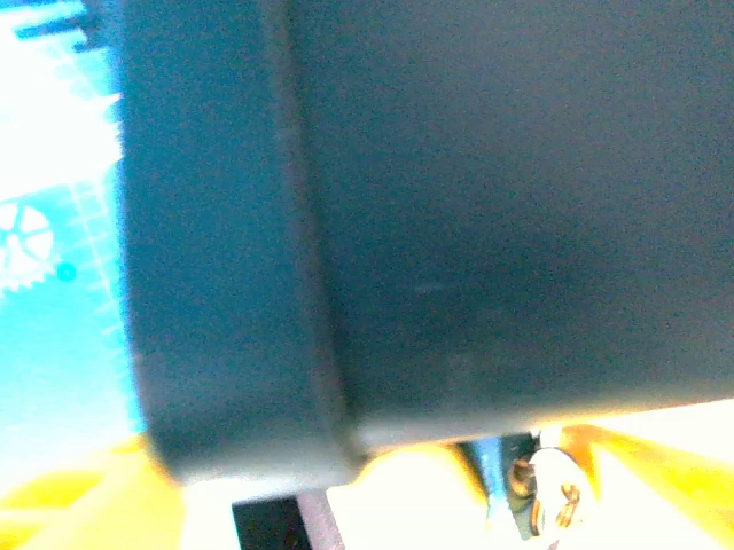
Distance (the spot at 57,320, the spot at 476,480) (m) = 0.786
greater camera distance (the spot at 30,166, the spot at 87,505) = spot at 30,166
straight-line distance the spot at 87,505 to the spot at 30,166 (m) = 0.854
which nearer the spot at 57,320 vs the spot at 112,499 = spot at 112,499
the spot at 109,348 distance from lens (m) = 0.699
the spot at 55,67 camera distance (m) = 0.573
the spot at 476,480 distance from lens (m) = 0.095
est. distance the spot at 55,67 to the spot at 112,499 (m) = 0.697
